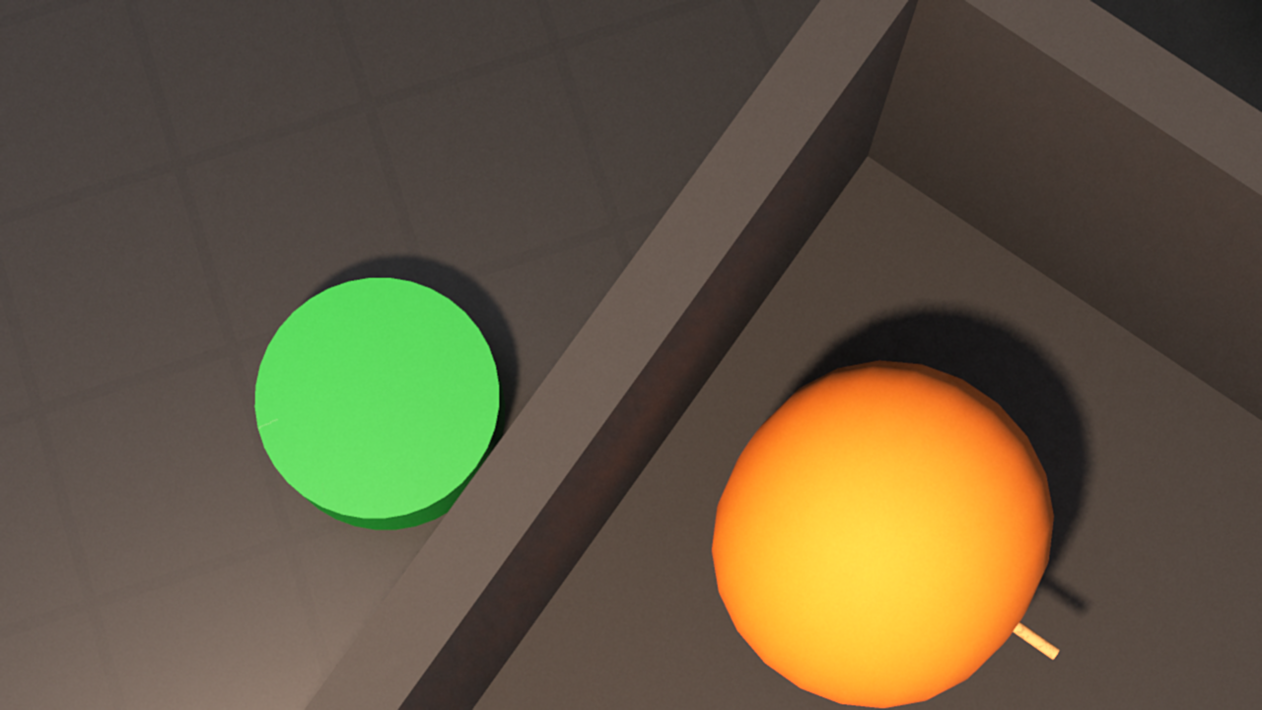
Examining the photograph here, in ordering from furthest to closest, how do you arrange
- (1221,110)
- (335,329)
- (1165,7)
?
(1165,7) → (335,329) → (1221,110)

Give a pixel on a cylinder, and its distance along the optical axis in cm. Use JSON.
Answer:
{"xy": [380, 402], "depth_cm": 50.3}

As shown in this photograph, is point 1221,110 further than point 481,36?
No

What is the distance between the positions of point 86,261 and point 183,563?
2.91 inches

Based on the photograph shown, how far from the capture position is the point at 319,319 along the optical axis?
0.506 m

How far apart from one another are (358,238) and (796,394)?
0.118 metres

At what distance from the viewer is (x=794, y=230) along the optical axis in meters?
0.487

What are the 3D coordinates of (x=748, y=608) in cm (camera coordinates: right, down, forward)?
(2.4, 5.1, 46.2)

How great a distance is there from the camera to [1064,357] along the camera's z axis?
1.712 feet

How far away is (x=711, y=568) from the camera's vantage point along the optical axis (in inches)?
20.21

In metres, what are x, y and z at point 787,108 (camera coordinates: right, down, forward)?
(0.028, -0.044, 0.412)

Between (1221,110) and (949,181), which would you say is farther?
(949,181)

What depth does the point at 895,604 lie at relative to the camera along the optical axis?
1.460 feet

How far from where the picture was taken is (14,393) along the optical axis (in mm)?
526

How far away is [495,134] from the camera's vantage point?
0.536 metres

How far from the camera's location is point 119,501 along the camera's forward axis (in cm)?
52.1

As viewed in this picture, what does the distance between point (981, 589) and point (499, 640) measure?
0.098m
